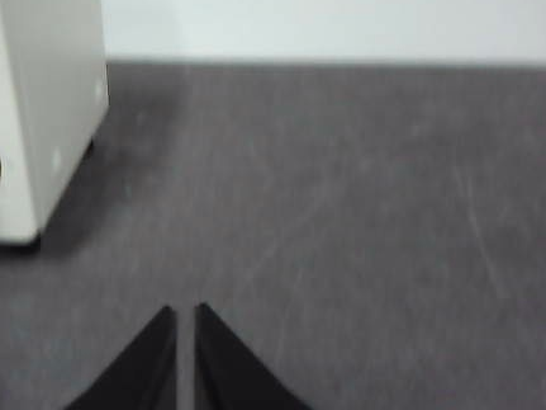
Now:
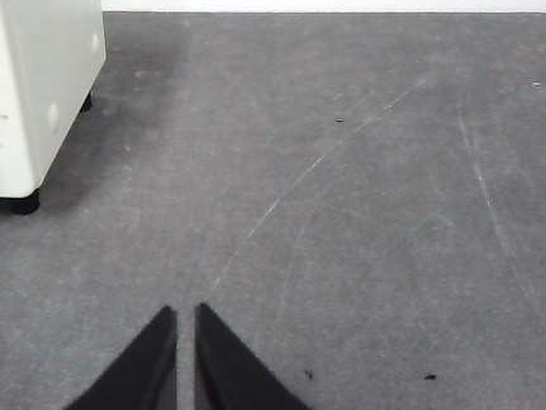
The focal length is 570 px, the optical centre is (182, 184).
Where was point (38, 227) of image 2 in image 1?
[39, 268]
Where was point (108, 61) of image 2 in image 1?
[110, 109]
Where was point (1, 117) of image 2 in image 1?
[6, 163]
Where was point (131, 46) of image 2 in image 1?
[132, 94]
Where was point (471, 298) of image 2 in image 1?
[468, 344]
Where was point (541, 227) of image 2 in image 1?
[535, 273]
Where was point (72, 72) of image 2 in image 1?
[76, 119]
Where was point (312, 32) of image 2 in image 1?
[308, 81]
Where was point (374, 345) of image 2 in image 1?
[372, 391]
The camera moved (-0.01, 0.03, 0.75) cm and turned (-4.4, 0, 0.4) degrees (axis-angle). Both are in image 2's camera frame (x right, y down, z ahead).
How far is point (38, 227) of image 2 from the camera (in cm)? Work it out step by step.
Match in image 1: (39, 268)
Lens distortion: small
Corrected for the turn = (39, 268) rotated by (4.4, 0, -0.4) degrees = (41, 225)
Disparity in x = 41 - 38 = 3 px, too small to triangulate
Estimated depth ≈ 33.9 cm
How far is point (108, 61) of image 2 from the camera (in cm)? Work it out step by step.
Match in image 1: (110, 109)
Lens distortion: small
Corrected for the turn = (110, 109) rotated by (4.4, 0, -0.4) degrees = (108, 64)
Disparity in y = 64 - 61 = 3 px, too small to triangulate
Estimated depth ≈ 56.2 cm
